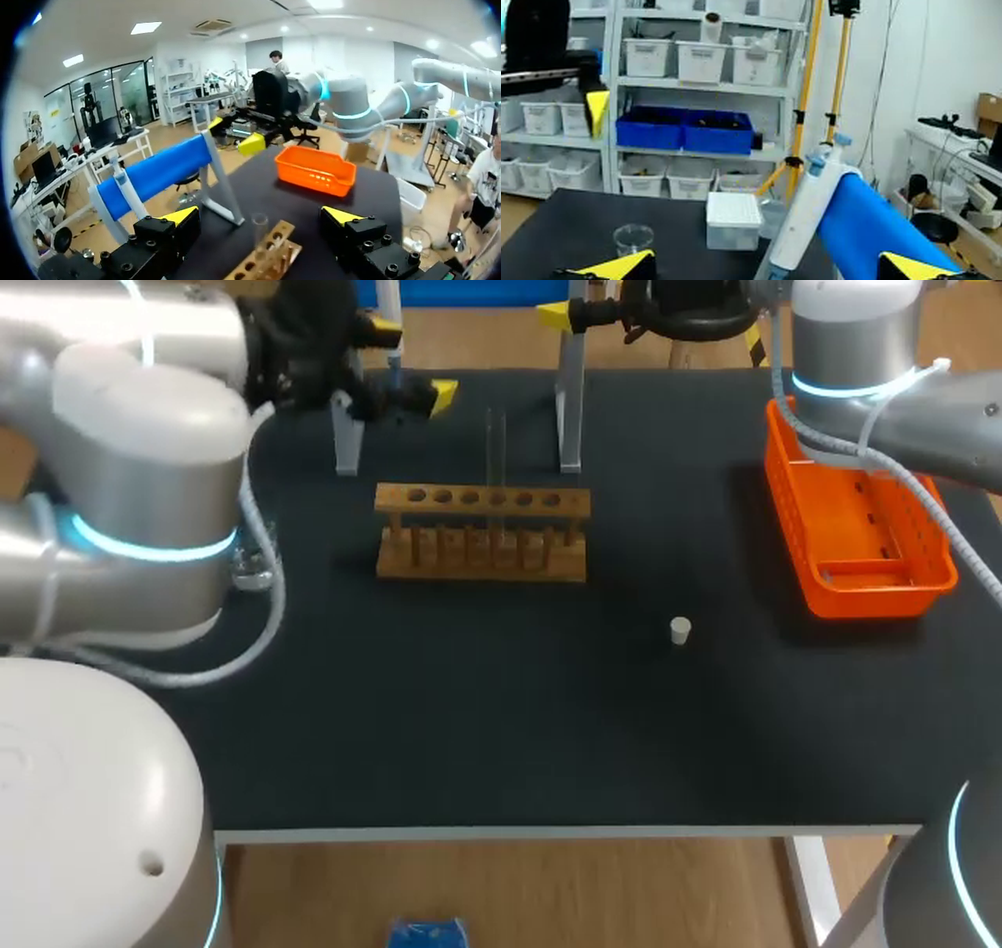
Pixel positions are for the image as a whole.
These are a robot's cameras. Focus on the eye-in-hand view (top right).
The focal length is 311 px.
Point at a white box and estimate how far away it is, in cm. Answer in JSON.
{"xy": [735, 220], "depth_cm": 57.3}
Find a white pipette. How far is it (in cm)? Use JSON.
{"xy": [799, 205], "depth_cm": 28.6}
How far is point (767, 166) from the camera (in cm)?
242.8
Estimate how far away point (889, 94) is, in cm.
256.0
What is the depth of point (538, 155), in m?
1.86
